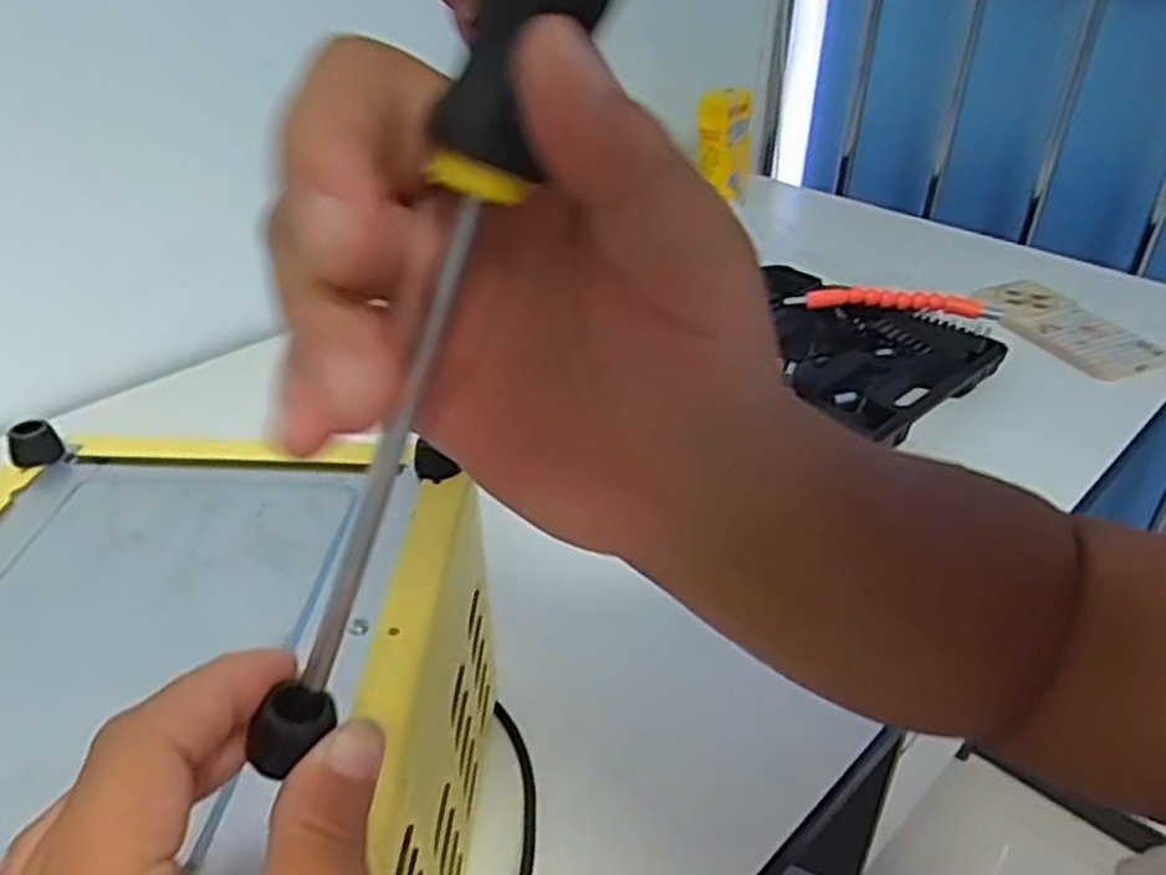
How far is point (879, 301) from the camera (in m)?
0.728
